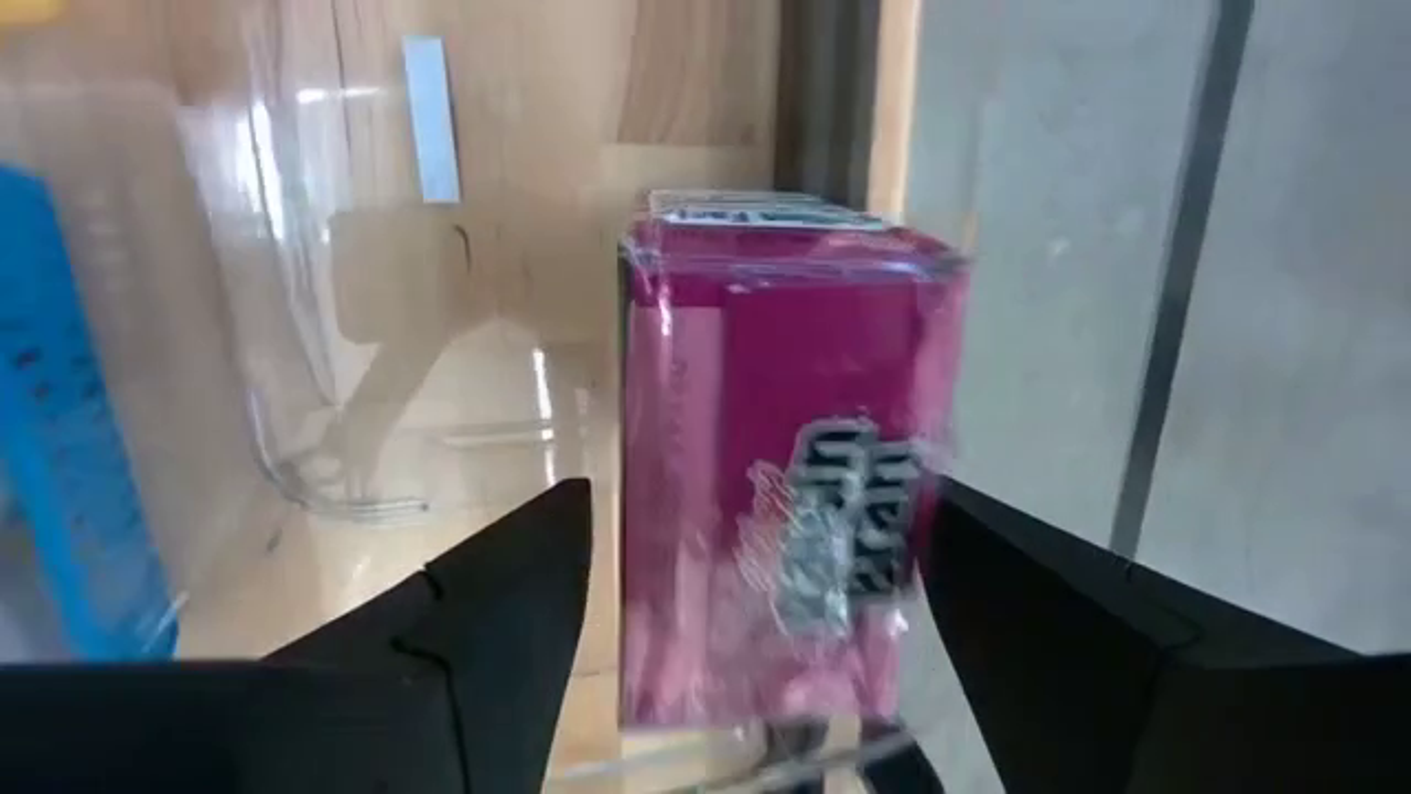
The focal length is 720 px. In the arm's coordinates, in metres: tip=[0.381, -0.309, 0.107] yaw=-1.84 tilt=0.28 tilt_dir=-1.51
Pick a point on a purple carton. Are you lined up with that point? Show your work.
Purple carton: pixel (783, 486)
Where the gripper would land: (771, 520)
Offset right in the image ~ -0.004 m
Offset up in the image ~ 0.012 m
Image right, in the arm's axes = (cos(yaw), sin(yaw)) = (cos(-1.84), sin(-1.84)) = (-0.266, -0.964)
Image up, in the arm's axes = (-sin(yaw), cos(yaw)) = (0.964, -0.266)
Move = offset right * image right + offset up * image up = -0.004 * (-0.266, -0.964) + 0.012 * (0.964, -0.266) = (0.013, 0.001) m
Goal = tip + move = (0.381, -0.309) + (0.013, 0.001) = (0.394, -0.308) m
Distance to move = sqrt(0.013**2 + 0.001**2) = 0.013 m
Lined up (within 0.02 m)? 0.013 < 0.02, so yes
